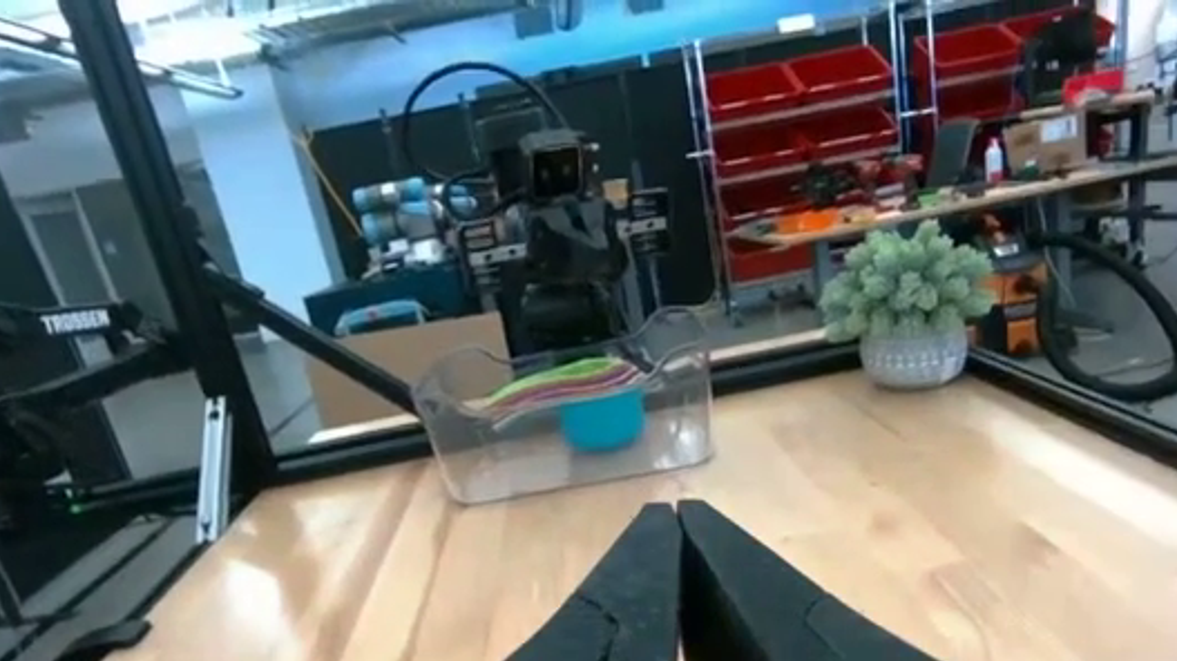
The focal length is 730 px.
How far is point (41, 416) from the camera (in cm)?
76.4
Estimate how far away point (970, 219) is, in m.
2.872
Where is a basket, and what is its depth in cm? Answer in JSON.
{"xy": [539, 427], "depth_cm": 57.6}
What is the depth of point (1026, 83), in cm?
338.3
